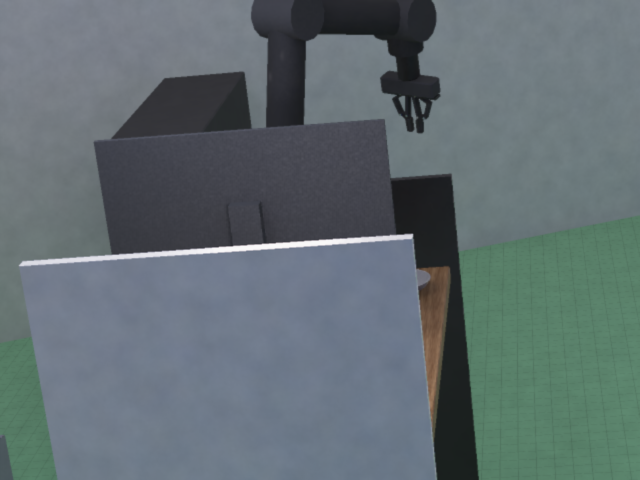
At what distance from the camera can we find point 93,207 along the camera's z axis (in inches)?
212.01

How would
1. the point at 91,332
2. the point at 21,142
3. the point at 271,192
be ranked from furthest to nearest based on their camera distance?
the point at 21,142 > the point at 271,192 > the point at 91,332

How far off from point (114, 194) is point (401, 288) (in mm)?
746

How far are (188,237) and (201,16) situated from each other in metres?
2.550

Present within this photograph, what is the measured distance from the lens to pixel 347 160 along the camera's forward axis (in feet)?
9.123

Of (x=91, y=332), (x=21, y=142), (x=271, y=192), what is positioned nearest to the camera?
(x=91, y=332)

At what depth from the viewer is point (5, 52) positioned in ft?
16.950

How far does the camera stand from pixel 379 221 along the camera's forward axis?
2809 millimetres

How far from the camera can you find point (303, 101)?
3.021 m

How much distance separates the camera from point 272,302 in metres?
2.339

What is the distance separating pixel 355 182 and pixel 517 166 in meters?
3.044

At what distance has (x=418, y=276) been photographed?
3144 mm

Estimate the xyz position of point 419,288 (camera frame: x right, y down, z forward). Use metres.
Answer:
(0.190, 0.092, 3.071)

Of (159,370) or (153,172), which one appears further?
(153,172)

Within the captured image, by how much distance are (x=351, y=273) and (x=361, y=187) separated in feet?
1.648

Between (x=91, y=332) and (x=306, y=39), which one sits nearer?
(x=91, y=332)

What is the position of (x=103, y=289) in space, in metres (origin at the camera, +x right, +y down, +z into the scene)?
(-0.318, 0.073, 2.363)

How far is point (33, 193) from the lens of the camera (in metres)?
5.317

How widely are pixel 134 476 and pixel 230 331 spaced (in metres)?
0.289

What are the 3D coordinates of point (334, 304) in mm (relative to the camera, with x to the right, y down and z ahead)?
(21, 93, 2330)

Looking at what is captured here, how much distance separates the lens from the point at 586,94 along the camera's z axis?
575.7cm

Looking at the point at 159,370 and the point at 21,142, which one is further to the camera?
the point at 21,142

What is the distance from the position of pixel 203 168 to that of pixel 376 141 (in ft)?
1.016
